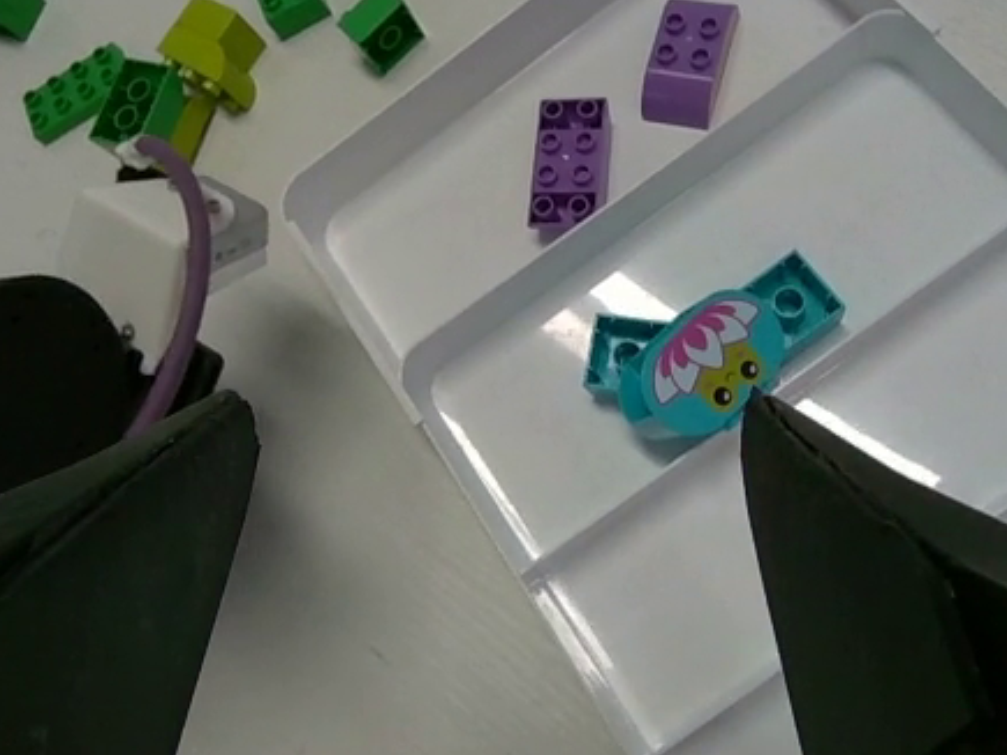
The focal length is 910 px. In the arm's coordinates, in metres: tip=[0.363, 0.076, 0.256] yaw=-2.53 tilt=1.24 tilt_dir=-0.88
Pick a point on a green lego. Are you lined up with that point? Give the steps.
Green lego: pixel (378, 24)
Going straight down, the gripper lands at: (654, 548)
Error right in the picture ≈ -0.123 m
Error up in the picture ≈ 0.250 m
Picture right, in the arm's axes = (cos(yaw), sin(yaw)) = (cos(-2.53), sin(-2.53)) = (-0.819, -0.574)
Picture up, in the arm's axes = (-sin(yaw), cos(yaw)) = (0.574, -0.819)
Move = error right × picture right + error up × picture up = -0.123 × (-0.819, -0.574) + 0.250 × (0.574, -0.819) = (0.244, -0.134) m
New position = tip + move = (0.363, 0.076) + (0.244, -0.134) = (0.607, -0.058) m
Length of the move = √(0.244² + (-0.134)²) = 0.278 m
Lined up (within 0.02 m)? 0.278 ≥ 0.02, so no
